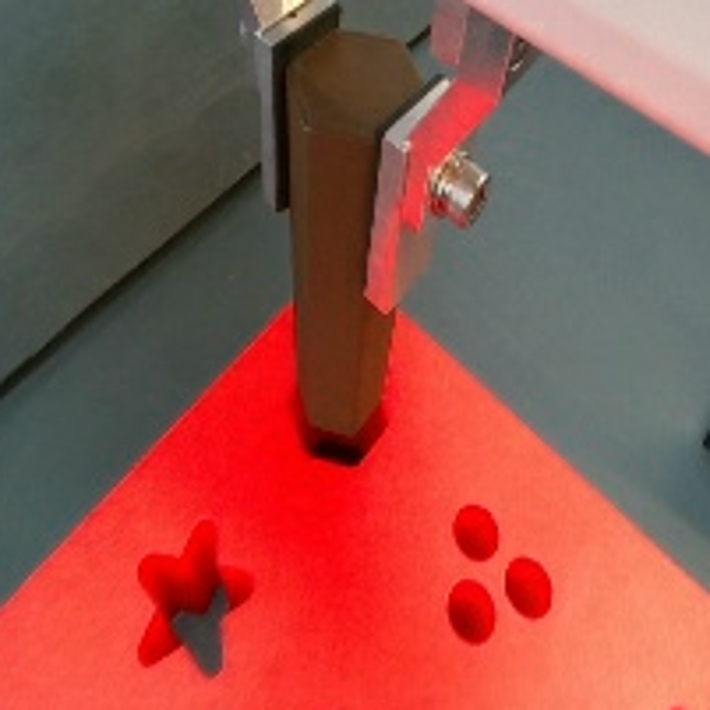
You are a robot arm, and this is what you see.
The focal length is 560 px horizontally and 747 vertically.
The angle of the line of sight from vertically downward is 35°.
